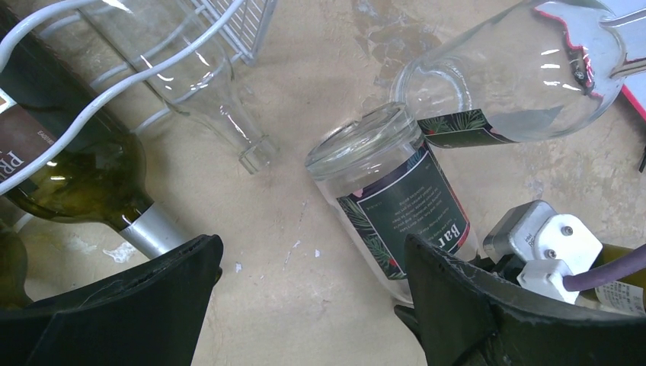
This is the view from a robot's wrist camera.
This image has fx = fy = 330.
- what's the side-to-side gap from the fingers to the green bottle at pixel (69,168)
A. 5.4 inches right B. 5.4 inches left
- B
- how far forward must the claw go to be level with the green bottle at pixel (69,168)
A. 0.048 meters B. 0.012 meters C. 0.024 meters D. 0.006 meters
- A
